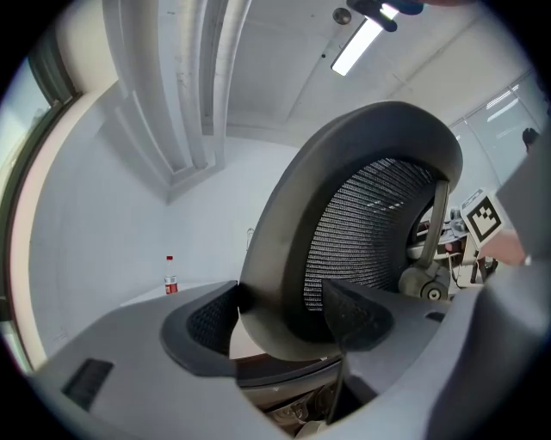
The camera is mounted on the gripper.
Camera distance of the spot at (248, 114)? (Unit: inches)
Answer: approx. 67.8 in
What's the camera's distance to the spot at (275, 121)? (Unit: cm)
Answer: approx. 187.9 cm
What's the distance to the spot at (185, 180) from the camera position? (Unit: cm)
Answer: approx. 107.9 cm
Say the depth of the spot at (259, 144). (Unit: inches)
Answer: approx. 58.3 in
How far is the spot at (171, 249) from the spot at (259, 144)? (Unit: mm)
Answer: approx. 1472 mm
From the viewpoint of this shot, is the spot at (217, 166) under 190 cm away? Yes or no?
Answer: yes
